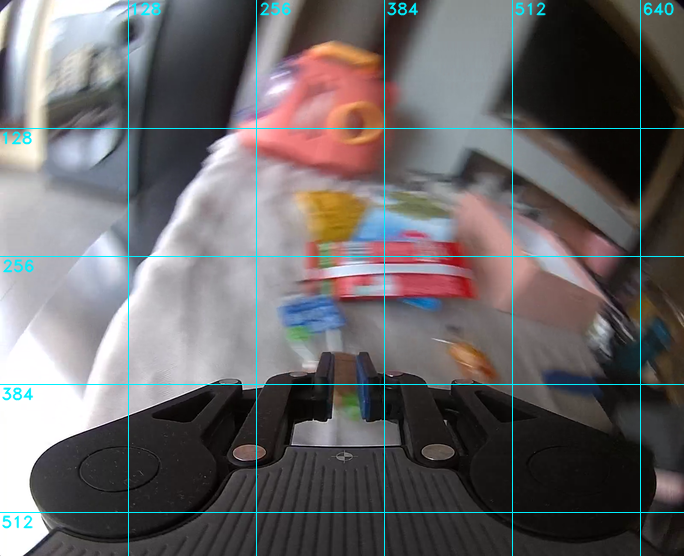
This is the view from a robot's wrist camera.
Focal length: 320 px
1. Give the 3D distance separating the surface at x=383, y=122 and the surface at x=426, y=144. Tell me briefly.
Just about 1.208 m.
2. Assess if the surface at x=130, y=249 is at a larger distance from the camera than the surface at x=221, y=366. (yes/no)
yes
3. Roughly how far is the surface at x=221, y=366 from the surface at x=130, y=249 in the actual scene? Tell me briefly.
About 1.069 m, straight-line.
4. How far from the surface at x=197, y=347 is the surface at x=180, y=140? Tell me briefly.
Around 1.129 m, point to point.
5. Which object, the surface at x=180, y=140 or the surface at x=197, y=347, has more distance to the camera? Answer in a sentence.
The farther one is the surface at x=180, y=140.
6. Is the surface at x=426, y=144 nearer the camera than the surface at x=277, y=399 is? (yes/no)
no
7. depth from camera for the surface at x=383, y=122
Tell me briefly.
About 0.418 m from the camera.
